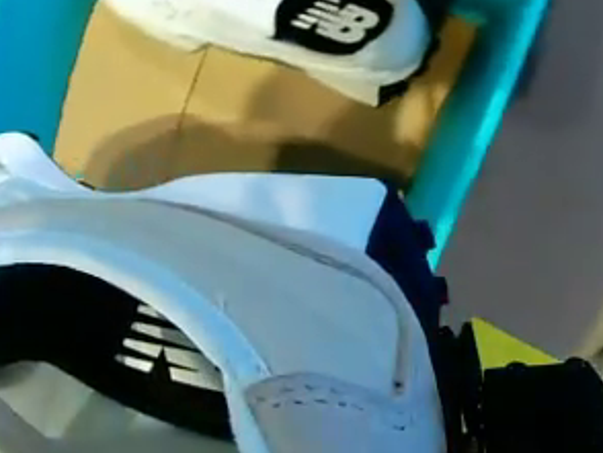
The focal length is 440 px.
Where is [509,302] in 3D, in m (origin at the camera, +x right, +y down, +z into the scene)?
(0.193, 0.078, 0.378)

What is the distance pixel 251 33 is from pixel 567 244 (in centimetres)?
33.0

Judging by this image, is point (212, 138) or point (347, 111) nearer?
point (347, 111)

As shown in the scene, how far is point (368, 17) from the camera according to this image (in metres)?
0.281

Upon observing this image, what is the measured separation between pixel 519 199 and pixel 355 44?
20.0 cm

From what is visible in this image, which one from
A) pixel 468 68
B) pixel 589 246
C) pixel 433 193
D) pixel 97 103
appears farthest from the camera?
pixel 97 103

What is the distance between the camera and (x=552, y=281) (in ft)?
1.198

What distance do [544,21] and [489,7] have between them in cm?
9.0

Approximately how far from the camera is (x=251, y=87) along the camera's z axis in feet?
1.169

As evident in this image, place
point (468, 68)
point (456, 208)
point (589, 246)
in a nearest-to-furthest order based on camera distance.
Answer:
point (456, 208), point (468, 68), point (589, 246)

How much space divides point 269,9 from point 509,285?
317 mm

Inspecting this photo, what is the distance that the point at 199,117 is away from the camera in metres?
0.372

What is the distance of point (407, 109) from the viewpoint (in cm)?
33.8

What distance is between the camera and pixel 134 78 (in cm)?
37.4

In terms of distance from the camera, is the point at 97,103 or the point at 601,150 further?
the point at 97,103

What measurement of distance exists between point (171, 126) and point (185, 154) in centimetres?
2.9

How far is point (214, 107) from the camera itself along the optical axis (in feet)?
1.204

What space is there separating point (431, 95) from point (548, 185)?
0.136 m

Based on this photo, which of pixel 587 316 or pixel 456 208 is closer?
pixel 456 208

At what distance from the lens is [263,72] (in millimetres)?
351

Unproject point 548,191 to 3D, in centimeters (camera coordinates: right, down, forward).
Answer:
(21.8, -2.7, 34.1)

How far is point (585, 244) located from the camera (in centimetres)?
34.9

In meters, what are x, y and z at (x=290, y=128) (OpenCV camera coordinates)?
(-0.011, -0.081, 0.360)
